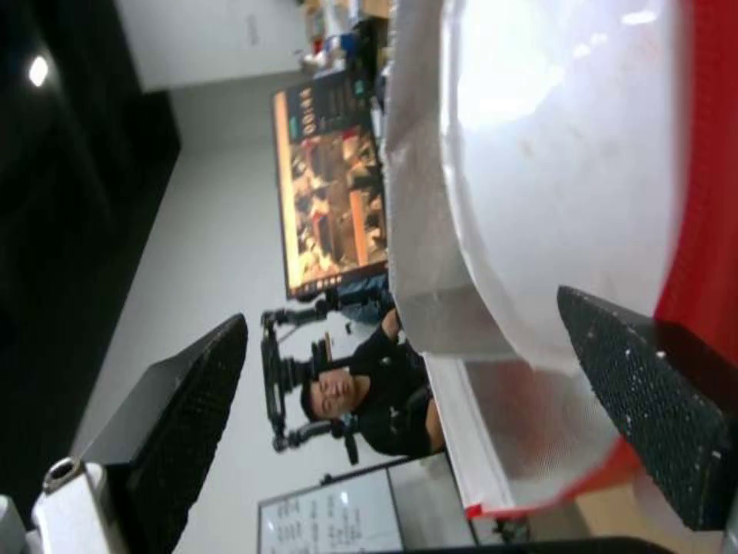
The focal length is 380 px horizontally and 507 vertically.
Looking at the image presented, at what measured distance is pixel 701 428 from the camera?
0.210 ft

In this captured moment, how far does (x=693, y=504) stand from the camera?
0.214 feet
